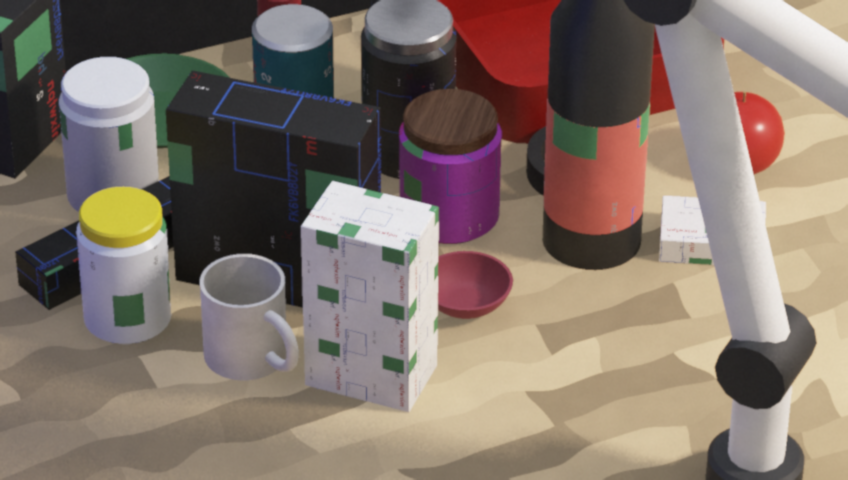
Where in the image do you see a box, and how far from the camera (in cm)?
[259,169], 255.4 cm

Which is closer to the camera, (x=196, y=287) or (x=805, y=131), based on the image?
(x=196, y=287)

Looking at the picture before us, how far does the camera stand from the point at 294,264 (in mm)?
2605

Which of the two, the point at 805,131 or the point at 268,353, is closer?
the point at 268,353

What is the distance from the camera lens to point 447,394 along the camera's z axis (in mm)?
2546

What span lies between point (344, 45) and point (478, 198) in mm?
335

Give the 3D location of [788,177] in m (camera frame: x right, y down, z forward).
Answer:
(0.332, -0.057, 2.783)

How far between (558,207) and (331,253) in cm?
27.7

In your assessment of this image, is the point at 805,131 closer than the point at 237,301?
No

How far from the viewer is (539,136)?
2.790m

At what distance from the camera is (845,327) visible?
2.616 m

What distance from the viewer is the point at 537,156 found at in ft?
9.076

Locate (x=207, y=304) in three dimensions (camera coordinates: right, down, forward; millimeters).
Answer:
(-179, 53, 2525)

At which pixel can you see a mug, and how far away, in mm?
[246, 318], 2517 mm

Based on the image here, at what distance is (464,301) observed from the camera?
2.635 meters

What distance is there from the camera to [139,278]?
2547 mm

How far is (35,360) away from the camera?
257.7 centimetres

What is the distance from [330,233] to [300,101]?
0.162 meters

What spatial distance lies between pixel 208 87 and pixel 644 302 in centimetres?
42.1
